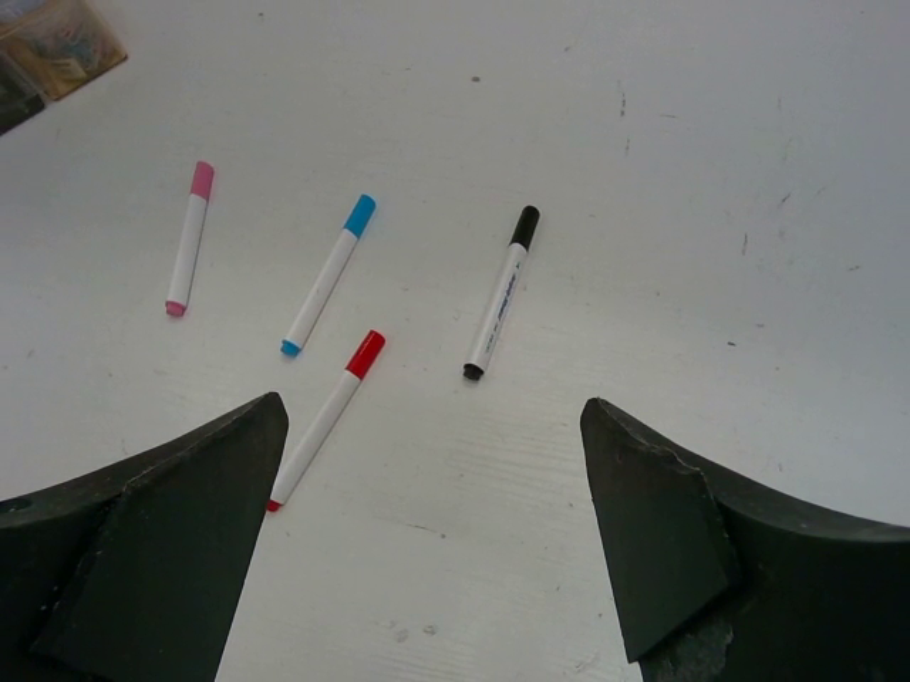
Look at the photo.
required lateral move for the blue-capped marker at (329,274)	left
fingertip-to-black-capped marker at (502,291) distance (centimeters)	21.1
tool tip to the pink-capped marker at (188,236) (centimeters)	32.7
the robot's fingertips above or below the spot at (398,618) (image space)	above
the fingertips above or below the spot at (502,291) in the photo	below
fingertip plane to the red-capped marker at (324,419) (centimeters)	9.8
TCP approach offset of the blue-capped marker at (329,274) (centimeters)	18.9
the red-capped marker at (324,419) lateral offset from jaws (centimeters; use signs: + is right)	-7.4
